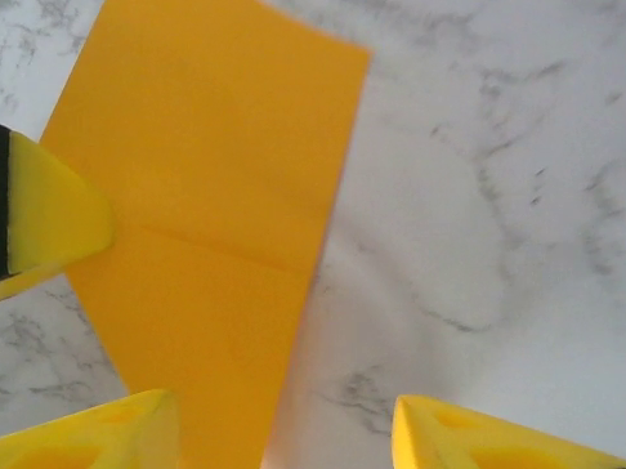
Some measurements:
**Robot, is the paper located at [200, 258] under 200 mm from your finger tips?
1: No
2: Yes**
2

